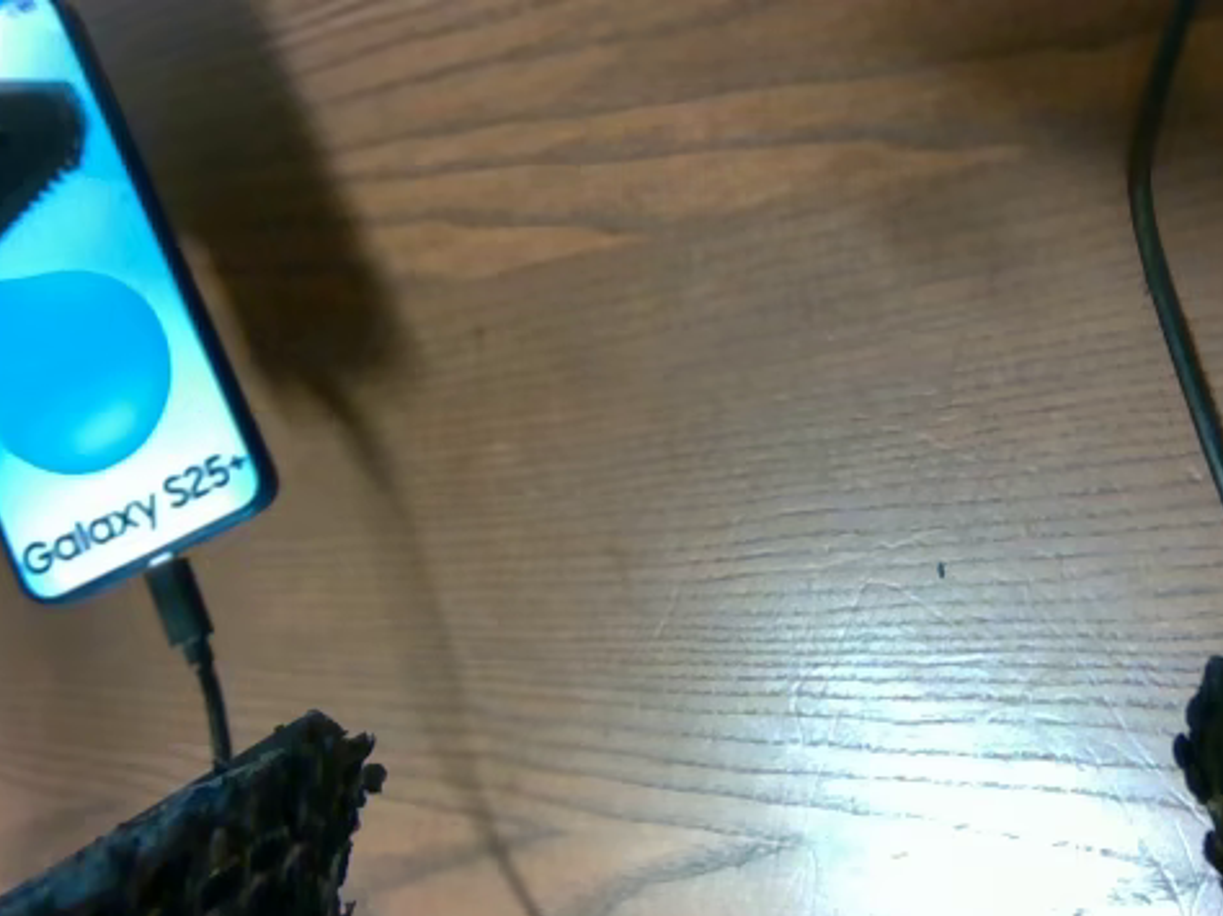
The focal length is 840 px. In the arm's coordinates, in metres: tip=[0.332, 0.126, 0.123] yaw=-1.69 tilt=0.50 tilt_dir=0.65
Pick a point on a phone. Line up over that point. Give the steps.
Phone: at (89, 390)
Going straight down, the gripper lands at: (917, 558)
Gap right in the image: about -0.211 m
Gap up in the image: about 0.042 m
Image right, in the arm's axes = (cos(yaw), sin(yaw)) = (cos(-1.69), sin(-1.69)) = (-0.119, -0.993)
Image up, in the arm's axes = (-sin(yaw), cos(yaw)) = (0.993, -0.119)
Move = gap right * image right + gap up * image up = -0.211 * (-0.119, -0.993) + 0.042 * (0.993, -0.119) = (0.067, 0.205) m
Target = tip + move = (0.332, 0.126) + (0.067, 0.205) = (0.399, 0.331) m
Length of the move = sqrt(0.067^2 + 0.205^2) = 0.216 m
Lined up to begin with (within 0.02 m)? 0.216 >= 0.02, so no
